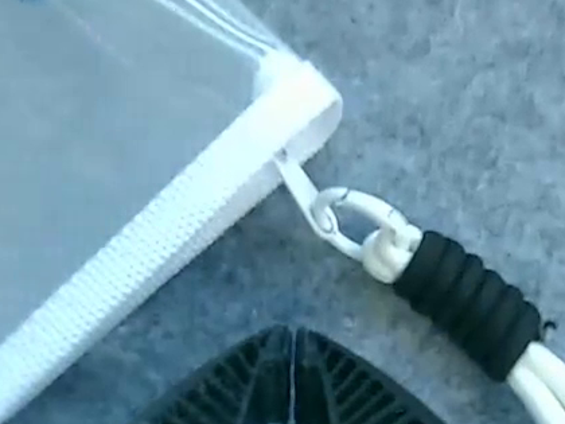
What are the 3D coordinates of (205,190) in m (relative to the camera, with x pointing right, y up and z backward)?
(-0.014, 0.004, -0.114)

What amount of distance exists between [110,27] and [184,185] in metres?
0.059

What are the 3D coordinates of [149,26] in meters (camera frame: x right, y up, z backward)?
(-0.032, 0.045, -0.151)

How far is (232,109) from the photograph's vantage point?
0.478 ft

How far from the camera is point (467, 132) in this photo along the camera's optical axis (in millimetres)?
139

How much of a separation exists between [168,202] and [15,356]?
4.0 cm

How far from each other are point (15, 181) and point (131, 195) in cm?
2.7

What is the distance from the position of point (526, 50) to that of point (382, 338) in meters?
0.076

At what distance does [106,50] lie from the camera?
15.1cm

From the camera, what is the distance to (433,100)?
0.464 feet

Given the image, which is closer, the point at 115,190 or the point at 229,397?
the point at 229,397

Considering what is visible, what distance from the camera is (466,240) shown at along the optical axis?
135mm

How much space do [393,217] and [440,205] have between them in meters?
0.021

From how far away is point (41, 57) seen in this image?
0.152m

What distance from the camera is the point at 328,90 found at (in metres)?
0.117

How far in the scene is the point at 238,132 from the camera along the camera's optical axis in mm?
114

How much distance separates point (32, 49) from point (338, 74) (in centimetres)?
7.3

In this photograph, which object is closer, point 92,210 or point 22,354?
point 22,354

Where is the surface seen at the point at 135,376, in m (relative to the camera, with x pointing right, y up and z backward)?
(-0.033, -0.036, -0.138)

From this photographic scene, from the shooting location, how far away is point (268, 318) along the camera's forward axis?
137 millimetres
